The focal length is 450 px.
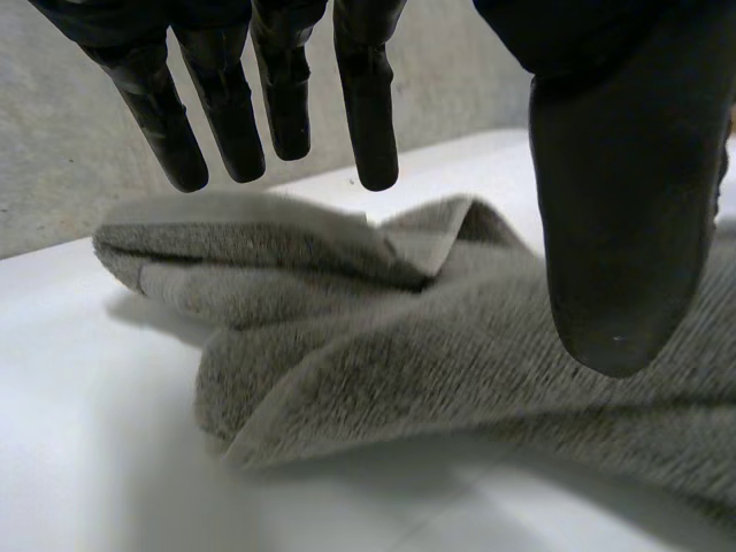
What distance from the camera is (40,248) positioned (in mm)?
503

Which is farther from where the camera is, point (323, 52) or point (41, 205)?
point (323, 52)

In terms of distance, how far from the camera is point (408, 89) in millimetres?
746

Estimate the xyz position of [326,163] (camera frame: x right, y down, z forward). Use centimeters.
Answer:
(-6.6, -17.7, 69.0)

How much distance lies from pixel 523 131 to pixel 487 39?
0.192m

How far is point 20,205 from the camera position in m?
0.482

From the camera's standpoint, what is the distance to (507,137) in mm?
859

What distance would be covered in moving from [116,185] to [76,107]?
0.090 m

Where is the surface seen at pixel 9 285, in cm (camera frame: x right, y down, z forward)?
(-34.3, 0.6, 42.7)

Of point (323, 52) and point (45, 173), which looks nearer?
point (45, 173)

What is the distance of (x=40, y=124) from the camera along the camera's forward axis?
1.558 feet

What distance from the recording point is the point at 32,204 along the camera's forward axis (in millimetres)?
489

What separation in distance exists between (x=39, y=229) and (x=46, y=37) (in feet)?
0.656

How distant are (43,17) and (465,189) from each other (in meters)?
0.514

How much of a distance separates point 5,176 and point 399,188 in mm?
457

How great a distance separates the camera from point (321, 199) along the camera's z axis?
59.6cm

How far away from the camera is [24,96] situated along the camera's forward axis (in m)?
0.461

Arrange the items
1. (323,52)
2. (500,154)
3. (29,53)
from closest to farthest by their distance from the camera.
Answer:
(29,53)
(323,52)
(500,154)

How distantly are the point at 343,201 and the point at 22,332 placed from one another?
36.8cm

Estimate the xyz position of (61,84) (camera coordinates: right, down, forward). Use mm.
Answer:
(-327, -208, 476)

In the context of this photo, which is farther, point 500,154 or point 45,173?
point 500,154

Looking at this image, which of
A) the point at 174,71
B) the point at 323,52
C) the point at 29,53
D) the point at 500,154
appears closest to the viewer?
the point at 29,53

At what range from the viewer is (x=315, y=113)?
657mm
